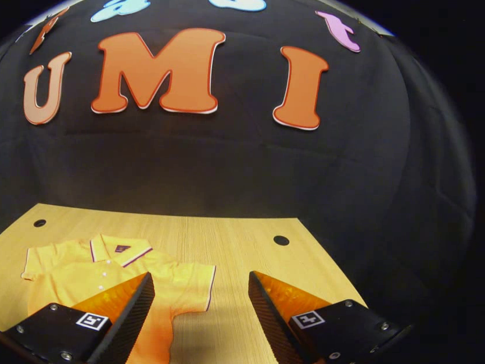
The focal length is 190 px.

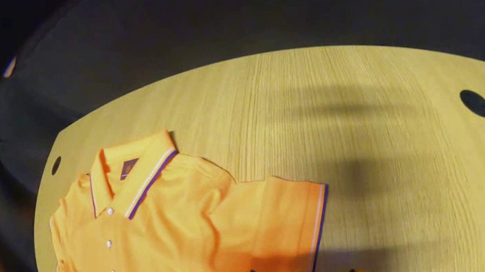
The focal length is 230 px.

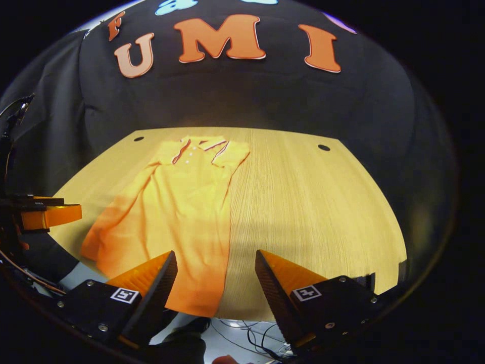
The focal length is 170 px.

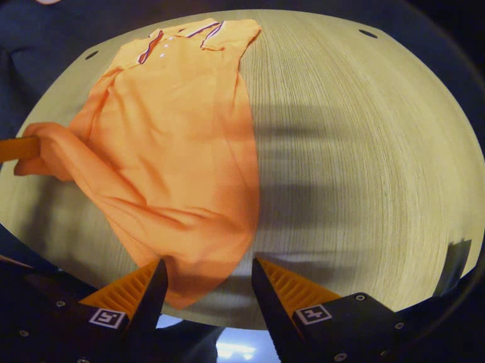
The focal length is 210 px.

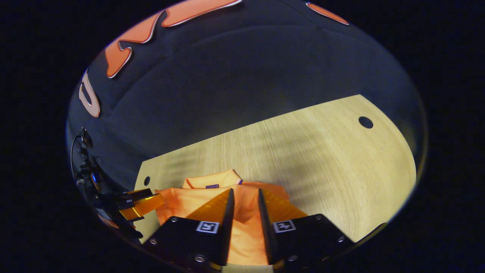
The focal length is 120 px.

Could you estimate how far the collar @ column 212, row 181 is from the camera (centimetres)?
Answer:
Roughly 25.8 centimeters.
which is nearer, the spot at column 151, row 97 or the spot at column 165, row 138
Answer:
The spot at column 151, row 97.
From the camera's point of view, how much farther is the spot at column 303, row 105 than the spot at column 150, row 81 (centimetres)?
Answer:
Roughly 12.4 centimeters.
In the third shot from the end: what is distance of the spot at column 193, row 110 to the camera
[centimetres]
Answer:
Roughly 66.5 centimeters.
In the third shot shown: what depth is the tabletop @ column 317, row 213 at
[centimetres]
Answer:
Roughly 29.5 centimeters.
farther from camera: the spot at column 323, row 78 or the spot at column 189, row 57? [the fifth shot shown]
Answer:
The spot at column 323, row 78.
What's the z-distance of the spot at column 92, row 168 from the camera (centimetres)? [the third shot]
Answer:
Roughly 41.6 centimeters.
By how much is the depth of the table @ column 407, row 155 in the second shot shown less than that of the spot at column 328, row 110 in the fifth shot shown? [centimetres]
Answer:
13.3 centimeters.
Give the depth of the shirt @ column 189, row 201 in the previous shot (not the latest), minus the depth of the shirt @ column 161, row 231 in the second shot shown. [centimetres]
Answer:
-3.0 centimeters.
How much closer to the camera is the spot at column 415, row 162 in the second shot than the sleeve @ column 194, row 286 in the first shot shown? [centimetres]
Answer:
16.2 centimeters.
